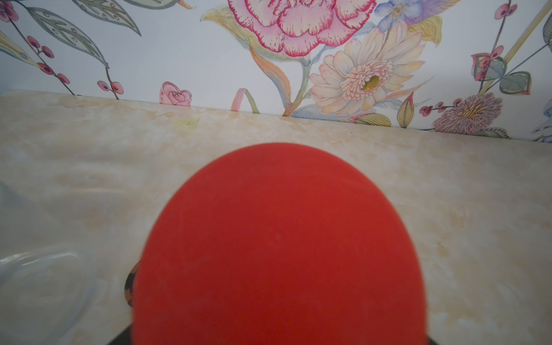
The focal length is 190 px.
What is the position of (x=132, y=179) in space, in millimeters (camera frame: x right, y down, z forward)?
(-151, 11, 207)

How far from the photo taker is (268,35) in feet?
0.74

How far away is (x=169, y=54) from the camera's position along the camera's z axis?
0.24 meters

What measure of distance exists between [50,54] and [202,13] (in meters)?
0.21

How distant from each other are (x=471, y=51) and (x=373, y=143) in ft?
0.48

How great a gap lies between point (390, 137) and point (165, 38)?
330 millimetres

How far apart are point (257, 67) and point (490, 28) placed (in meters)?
0.27

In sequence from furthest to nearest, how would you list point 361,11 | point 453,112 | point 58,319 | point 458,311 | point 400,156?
point 453,112, point 400,156, point 361,11, point 458,311, point 58,319

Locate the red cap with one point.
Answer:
(277, 253)

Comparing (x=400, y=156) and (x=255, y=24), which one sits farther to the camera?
(x=400, y=156)

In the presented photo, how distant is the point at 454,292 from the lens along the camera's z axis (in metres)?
0.17

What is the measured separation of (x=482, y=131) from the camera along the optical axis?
322mm

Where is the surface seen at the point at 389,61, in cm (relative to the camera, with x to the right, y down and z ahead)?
(14.6, -12.6, 24.4)

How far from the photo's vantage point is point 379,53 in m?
0.24

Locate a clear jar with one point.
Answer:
(38,286)

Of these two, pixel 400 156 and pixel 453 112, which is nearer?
pixel 400 156

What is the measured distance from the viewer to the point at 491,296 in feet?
0.56

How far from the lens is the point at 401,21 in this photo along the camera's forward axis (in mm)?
215

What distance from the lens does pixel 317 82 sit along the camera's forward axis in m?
0.26
